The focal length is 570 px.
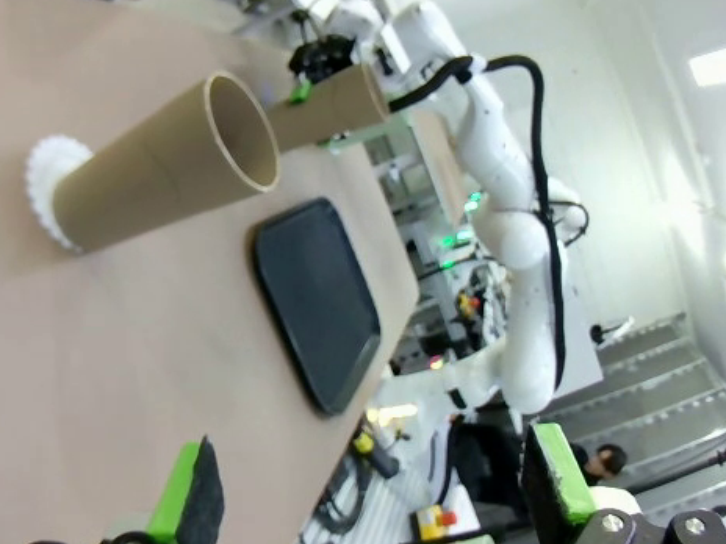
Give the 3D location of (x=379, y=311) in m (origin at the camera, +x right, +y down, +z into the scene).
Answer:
(0.030, 0.072, 1.029)

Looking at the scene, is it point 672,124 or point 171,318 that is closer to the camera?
point 171,318

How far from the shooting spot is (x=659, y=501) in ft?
10.525

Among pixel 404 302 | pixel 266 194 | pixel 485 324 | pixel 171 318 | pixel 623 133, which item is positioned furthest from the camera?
pixel 623 133

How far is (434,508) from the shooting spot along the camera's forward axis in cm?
126.6

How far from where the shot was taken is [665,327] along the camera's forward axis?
526.2cm

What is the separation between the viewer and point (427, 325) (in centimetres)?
289.6

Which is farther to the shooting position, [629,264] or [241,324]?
[629,264]

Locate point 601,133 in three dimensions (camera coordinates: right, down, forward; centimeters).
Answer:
(230.1, -130.0, 505.1)

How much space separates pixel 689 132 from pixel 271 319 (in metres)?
4.327

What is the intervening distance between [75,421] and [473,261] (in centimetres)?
256.0

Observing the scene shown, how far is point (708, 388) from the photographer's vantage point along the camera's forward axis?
167.44 inches

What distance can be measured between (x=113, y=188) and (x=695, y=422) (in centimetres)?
467.3

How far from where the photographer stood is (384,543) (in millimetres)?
1074

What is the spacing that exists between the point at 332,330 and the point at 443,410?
56.1cm

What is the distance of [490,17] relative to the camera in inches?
189.84

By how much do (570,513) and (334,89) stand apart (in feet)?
2.242

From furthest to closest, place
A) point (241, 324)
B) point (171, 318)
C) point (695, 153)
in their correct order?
point (695, 153) > point (241, 324) > point (171, 318)

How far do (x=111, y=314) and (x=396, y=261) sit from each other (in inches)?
35.12

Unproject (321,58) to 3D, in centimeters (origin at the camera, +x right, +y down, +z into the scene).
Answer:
(-5.6, -29.6, 75.6)

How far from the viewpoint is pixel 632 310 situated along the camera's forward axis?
17.380ft

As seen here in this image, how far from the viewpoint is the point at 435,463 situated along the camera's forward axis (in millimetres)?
1511

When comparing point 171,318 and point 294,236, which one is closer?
point 171,318
